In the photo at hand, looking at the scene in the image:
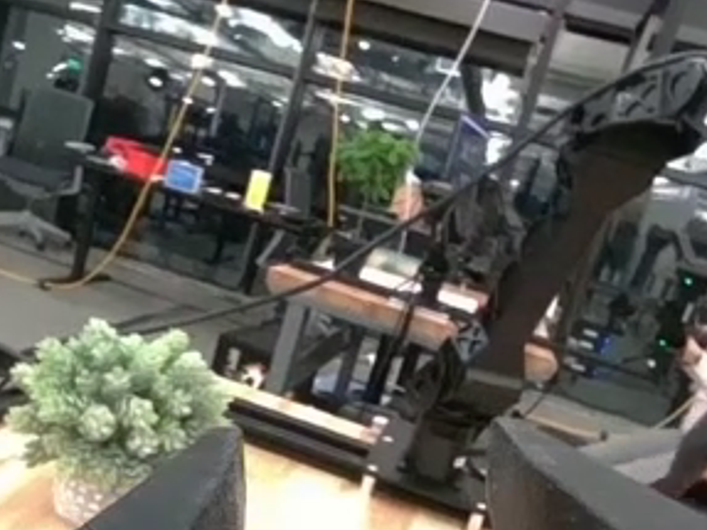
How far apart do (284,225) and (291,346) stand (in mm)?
1625

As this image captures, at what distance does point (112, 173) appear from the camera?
440.7 cm

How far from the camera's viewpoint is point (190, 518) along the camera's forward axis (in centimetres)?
7.3

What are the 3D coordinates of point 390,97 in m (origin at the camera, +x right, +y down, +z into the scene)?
(0.193, -0.929, 4.559)

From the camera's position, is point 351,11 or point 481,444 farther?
point 351,11

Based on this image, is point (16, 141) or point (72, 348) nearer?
point (72, 348)

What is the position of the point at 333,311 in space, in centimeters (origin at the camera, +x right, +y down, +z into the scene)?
(-5.7, 12.6, 212.0)

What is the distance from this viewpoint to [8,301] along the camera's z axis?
13.004 feet

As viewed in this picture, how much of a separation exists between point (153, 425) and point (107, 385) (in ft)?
0.128

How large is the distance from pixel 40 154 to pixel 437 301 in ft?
11.051

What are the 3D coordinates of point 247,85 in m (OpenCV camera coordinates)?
(-0.615, -1.021, 4.595)

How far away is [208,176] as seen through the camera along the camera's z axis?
4385mm

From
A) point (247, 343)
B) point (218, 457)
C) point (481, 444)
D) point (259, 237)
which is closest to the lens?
point (218, 457)

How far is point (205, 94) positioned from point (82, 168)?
0.830 m

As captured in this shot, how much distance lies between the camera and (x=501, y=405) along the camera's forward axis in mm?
749

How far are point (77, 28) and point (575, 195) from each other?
179.76 inches

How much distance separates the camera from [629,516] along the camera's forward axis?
76mm

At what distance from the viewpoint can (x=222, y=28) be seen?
4588 mm

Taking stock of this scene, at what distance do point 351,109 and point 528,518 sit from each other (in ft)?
14.948

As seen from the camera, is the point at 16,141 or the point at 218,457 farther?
the point at 16,141

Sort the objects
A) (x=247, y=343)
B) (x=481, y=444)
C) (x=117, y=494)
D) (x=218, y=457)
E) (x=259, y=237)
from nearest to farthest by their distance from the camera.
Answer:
(x=218, y=457) → (x=117, y=494) → (x=481, y=444) → (x=247, y=343) → (x=259, y=237)

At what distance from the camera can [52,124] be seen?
4.649m

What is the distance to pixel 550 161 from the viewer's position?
702 mm
